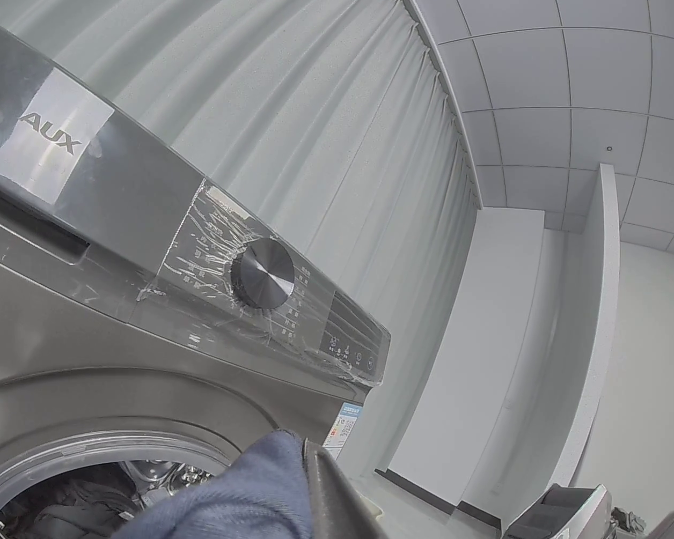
Prompt: Looking at this photo, what's the depth of the spot at pixel (48, 180)? Don't use digits.
Response: Eleven centimetres

Prompt: Estimate the distance from the camera to the spot at pixel (186, 64). Don't use digits.
Response: Sixty centimetres

Prompt: What is the true 3D distance from the spot at pixel (116, 220) to the spot at pixel (231, 98)? Don't use digits.
Response: Eighty centimetres

